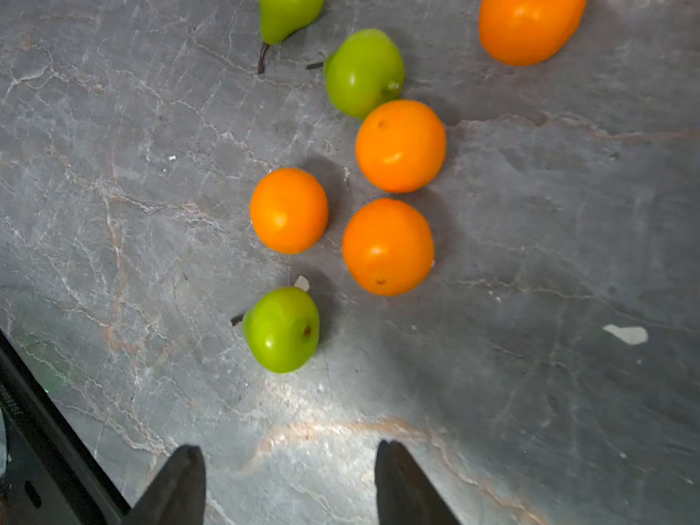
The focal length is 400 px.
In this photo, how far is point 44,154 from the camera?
0.23 metres

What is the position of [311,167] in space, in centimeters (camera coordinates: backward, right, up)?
(-18.0, -1.9, 4.0)

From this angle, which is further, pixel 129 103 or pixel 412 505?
pixel 129 103

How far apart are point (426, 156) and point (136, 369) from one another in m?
0.17

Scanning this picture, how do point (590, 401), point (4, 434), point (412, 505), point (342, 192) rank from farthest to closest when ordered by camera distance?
point (4, 434) → point (342, 192) → point (590, 401) → point (412, 505)

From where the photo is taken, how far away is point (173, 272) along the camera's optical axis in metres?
0.20

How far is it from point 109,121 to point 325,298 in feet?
0.54

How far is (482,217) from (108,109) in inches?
8.31

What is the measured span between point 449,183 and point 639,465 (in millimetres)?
104

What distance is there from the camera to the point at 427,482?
0.09m

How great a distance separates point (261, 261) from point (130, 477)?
0.12 m

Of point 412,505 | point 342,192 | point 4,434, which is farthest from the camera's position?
point 4,434

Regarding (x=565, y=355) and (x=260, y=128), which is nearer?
(x=565, y=355)

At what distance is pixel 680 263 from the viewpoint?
14.7cm

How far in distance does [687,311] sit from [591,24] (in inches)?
3.85

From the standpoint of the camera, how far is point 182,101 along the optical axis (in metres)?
0.20

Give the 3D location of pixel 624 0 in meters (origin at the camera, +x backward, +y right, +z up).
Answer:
(-0.155, 0.096, 0.088)

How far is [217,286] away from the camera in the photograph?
0.617 feet

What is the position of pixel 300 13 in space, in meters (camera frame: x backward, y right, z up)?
(-0.167, -0.023, 0.101)

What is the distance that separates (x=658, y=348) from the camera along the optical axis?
5.80 inches

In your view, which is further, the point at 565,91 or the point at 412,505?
the point at 565,91

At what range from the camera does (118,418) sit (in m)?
0.20

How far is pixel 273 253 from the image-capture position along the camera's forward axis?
18.2 cm
